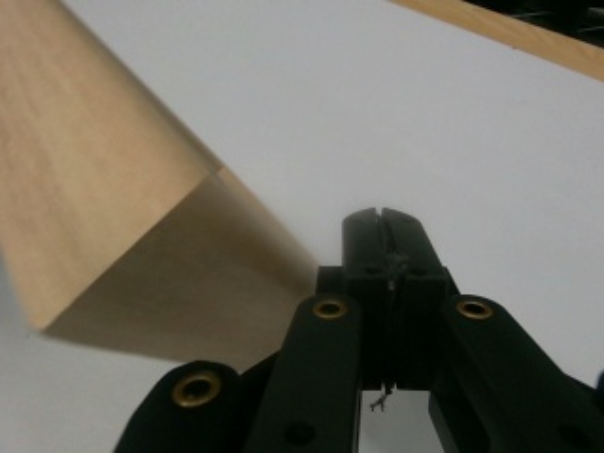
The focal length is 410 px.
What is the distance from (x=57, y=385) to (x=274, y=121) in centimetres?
17.8

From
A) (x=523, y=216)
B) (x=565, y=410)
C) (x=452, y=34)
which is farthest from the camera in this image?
(x=452, y=34)

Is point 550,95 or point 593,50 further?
point 593,50

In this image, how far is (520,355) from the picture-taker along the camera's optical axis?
0.189ft

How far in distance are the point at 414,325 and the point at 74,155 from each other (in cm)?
6.6

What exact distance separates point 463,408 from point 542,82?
29.1cm

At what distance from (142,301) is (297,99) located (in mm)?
235

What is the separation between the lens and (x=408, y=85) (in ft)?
0.927

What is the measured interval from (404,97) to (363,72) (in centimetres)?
4.1

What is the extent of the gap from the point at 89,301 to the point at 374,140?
0.212 metres

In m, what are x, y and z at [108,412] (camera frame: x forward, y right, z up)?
(0.156, -0.070, -0.068)

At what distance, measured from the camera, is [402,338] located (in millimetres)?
80

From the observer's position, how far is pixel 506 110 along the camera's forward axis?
0.852 ft

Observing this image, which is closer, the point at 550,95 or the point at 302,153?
the point at 302,153

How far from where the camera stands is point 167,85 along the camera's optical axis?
0.970 feet

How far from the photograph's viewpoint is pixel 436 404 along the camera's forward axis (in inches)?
2.92

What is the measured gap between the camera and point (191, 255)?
0.067 meters

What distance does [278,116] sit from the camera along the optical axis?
0.267m

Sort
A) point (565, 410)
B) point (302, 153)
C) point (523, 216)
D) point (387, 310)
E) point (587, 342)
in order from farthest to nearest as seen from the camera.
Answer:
point (302, 153), point (523, 216), point (587, 342), point (387, 310), point (565, 410)

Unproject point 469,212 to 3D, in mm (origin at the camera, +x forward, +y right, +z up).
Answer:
(206, 87, 7)

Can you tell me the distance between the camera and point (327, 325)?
0.068 meters

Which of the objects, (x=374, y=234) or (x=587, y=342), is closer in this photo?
(x=374, y=234)

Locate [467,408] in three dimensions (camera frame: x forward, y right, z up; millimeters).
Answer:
(65, 27, -30)
